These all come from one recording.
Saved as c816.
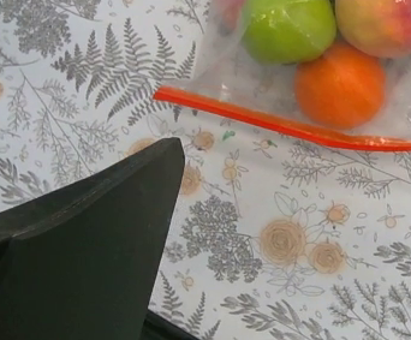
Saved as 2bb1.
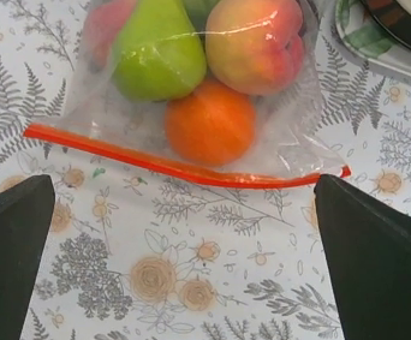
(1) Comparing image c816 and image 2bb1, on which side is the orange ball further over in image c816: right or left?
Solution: right
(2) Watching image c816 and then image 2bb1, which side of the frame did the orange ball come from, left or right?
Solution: right
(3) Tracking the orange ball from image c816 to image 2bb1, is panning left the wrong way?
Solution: no
